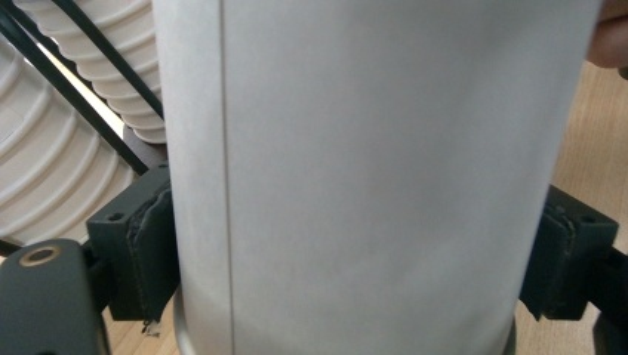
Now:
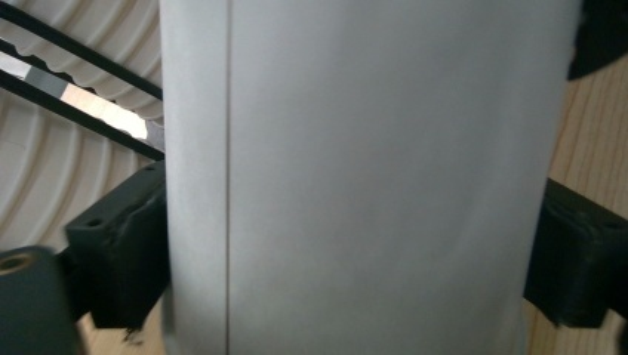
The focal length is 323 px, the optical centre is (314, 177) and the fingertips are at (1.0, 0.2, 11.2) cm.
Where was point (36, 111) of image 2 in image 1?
[45, 88]
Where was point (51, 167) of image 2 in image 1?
[39, 144]
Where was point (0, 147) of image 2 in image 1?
[2, 112]
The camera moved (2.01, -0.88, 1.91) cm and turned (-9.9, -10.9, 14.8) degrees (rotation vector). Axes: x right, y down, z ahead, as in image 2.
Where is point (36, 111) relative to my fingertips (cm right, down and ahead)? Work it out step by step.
In image 1: (45, 88)
Lens distortion: small
With the camera's turn undone = (45, 88) rotated by (9.9, 10.9, -14.8) degrees = (108, 101)
Parallax in x = 108 - 36 = 72 px
Pixels from centre = 108 - 314 = -206 px
Depth = (focal length × move right - pixels from centre × move ahead) / parallax = (323 × 2.01 - (-206) × 1.91) / 72 = (649.23 - (-393.46)) / 72 = 1042.69 / 72 = 14.5 cm
Right of the camera = (x - centre x) × depth / focal length = (36 - 314) × 14.5 / 323 = -12.5 cm
Down from the camera = (y - centre y) × depth / focal length = (111 - 177) × 14.5 / 323 = -3.0 cm
Offset = (right, down, depth) - fingertips = (-12.5, -3.0, 14.5) - (1.0, 0.2, 11.2) = (-13.5, -3.2, 3.3) cm
Between the fingers? no
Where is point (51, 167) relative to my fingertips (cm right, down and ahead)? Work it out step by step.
In image 1: (39, 144)
Lens distortion: small
With the camera's turn undone = (39, 144) rotated by (9.9, 10.9, -14.8) degrees = (122, 151)
Parallax in x = 122 - 51 = 71 px
Pixels from centre = 122 - 314 = -192 px
Depth = (focal length × move right - pixels from centre × move ahead) / parallax = (323 × 2.01 - (-192) × 1.91) / 71 = (649.23 - (-366.72)) / 71 = 1015.95 / 71 = 14.3 cm
Right of the camera ≈ -11.8 cm
Down from the camera ≈ -0.4 cm
Offset = (right, down, depth) - fingertips = (-11.8, -0.4, 14.3) - (1.0, 0.2, 11.2) = (-12.8, -0.6, 3.1) cm
Between the fingers? no
